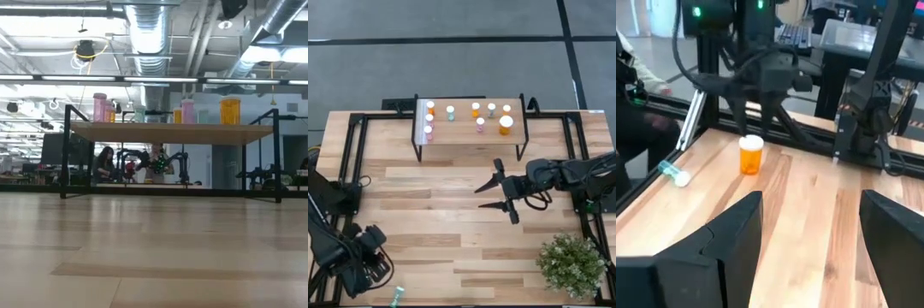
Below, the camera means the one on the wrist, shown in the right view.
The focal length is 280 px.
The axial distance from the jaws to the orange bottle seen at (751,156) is 39.0 cm.
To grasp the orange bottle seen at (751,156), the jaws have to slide left.
